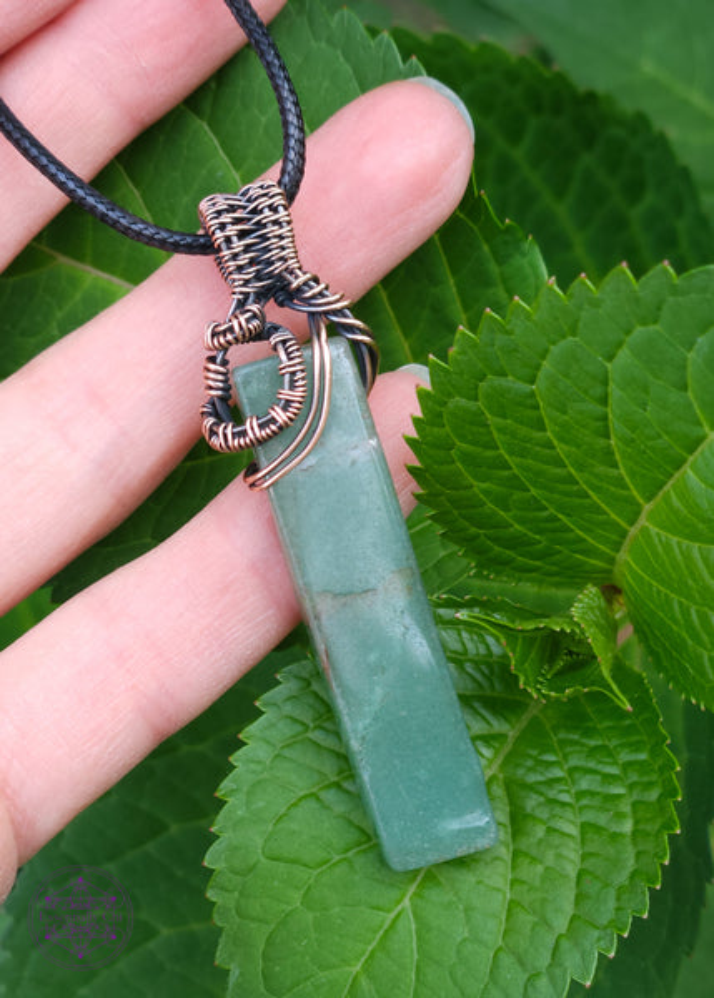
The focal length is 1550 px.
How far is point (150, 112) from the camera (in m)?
0.179
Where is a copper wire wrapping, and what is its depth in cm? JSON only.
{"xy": [252, 288], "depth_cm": 16.4}
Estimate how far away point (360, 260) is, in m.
0.173
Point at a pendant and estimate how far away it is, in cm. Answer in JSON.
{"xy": [358, 582], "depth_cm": 16.4}
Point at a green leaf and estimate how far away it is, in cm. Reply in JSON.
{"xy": [456, 907], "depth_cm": 15.8}
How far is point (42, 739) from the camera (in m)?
0.175
